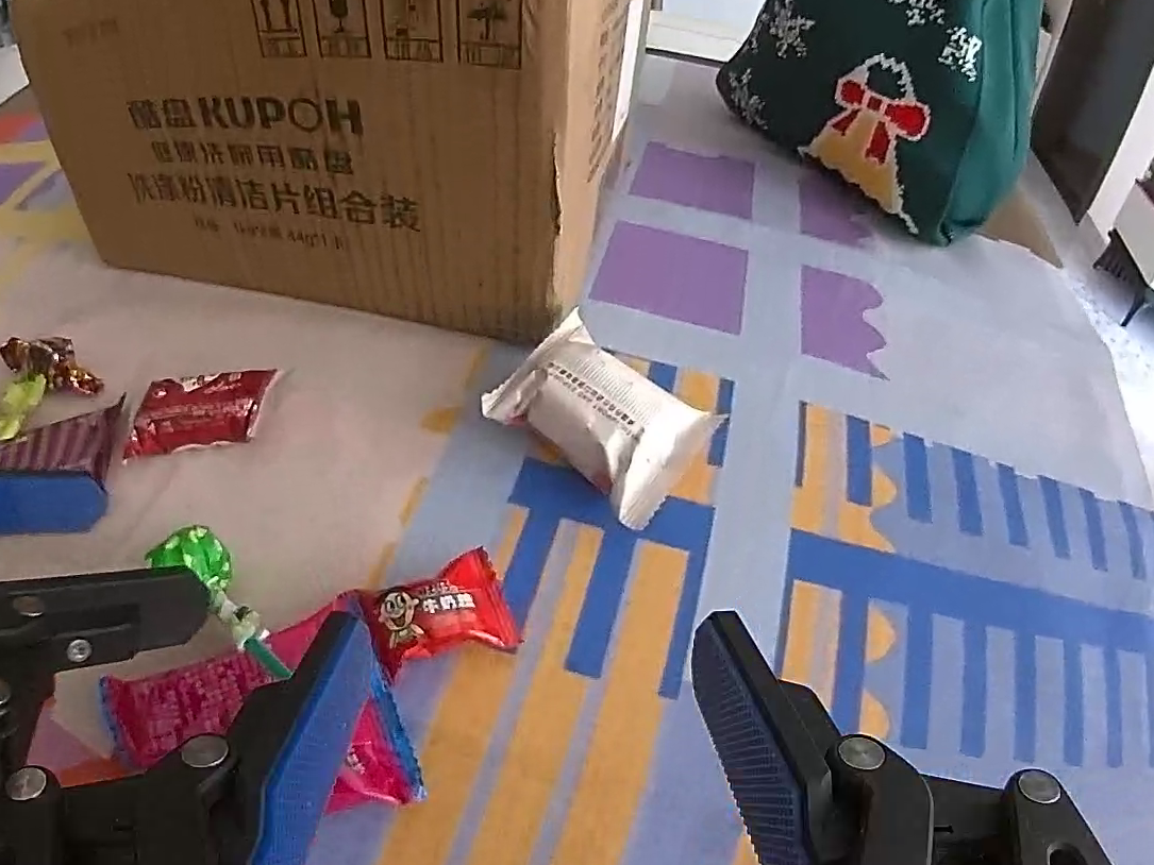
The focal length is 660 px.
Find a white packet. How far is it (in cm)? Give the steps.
Position in the image: (614, 421)
Endpoints: (525, 360), (679, 475)
Size in pixels = √((679 − 525)² + (475 − 360)²) = 192 px
True size ≈ 5.8 cm
Distance = focal length × true size / size in pixels = 660 × 5.8 / 192 = 19.9 cm
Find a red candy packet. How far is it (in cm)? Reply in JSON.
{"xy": [188, 411], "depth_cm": 19.5}
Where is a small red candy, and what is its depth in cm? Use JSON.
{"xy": [448, 608], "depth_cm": 16.2}
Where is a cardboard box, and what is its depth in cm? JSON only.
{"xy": [365, 95], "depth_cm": 16.5}
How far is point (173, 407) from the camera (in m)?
0.195
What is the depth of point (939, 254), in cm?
29.1
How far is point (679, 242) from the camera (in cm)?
28.1
